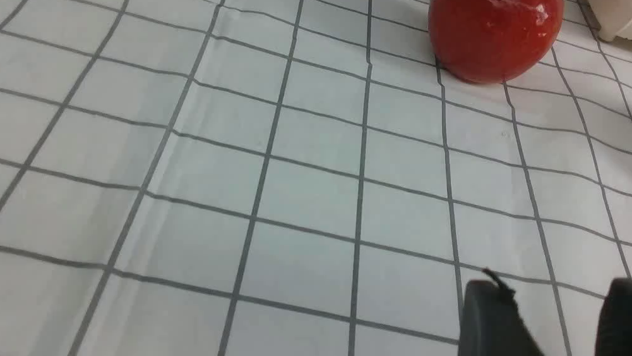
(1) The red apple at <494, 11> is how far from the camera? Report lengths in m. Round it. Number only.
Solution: 0.31
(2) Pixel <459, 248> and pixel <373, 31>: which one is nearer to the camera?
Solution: pixel <459, 248>
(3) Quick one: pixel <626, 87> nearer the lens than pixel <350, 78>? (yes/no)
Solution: no
